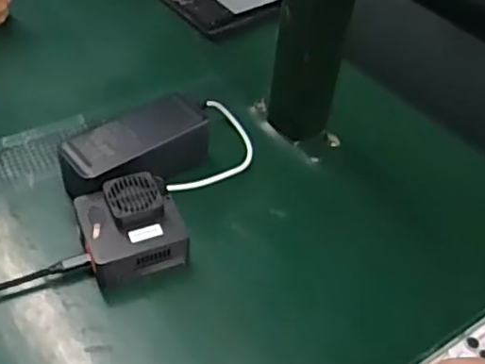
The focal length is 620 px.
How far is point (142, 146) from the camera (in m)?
0.525
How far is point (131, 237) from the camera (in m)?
0.470
